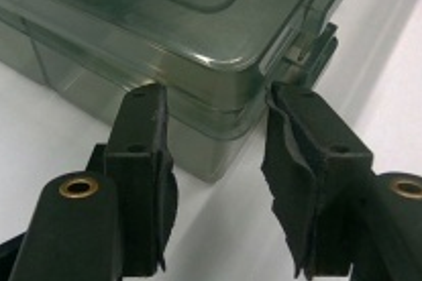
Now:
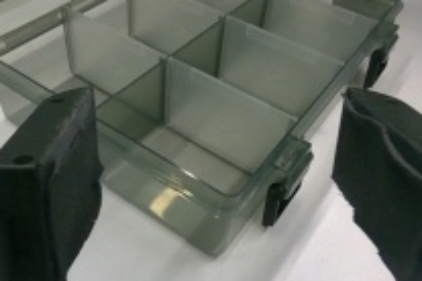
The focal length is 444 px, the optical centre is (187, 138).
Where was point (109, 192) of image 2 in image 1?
[70, 107]
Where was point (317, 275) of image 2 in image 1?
hidden
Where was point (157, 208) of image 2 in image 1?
hidden
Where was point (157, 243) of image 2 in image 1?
hidden
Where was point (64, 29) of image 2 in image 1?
out of view
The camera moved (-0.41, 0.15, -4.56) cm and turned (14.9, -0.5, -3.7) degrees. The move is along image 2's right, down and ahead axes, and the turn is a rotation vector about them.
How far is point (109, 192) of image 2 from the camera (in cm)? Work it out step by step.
Match in image 1: (70, 107)
Lens distortion: small
Without the rotation = (70, 107) rotated by (-14.9, 0.5, 3.7) degrees = (71, 216)
Disparity in x = 71 − 109 = -38 px
Pixels from centre = 71 − 187 = -116 px
Depth = (focal length × move right − pixels from centre × move ahead) ÷ disparity = (444 × (-0.41) − (-116) × (-4.56)) ÷ (-38) = (-182.04 − 528.96) ÷ (-38) = -711 ÷ (-38) = 18.7 cm
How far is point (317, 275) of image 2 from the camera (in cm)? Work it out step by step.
Match in image 1: hidden, so can't triangulate
Depth ≈ 17.1 cm
